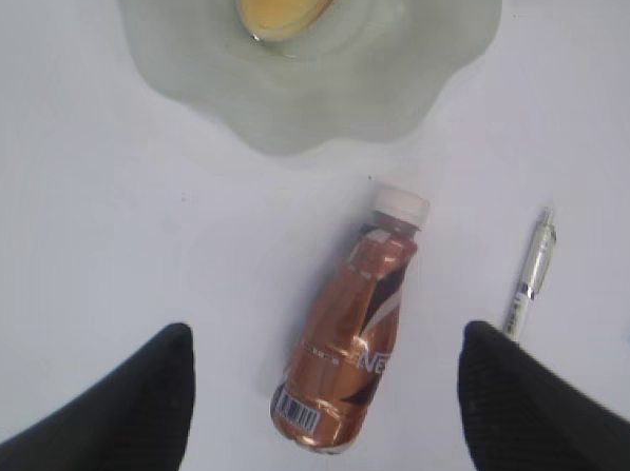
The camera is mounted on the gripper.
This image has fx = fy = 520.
| closest between the surface at (573, 233) and the bottle near (348, 329) | bottle near (348, 329) |
| camera-to-surface at (365, 87) distance (centimetres) | 33.0 |
| depth reading for the surface at (205, 97) (centimetres) | 33.1 |
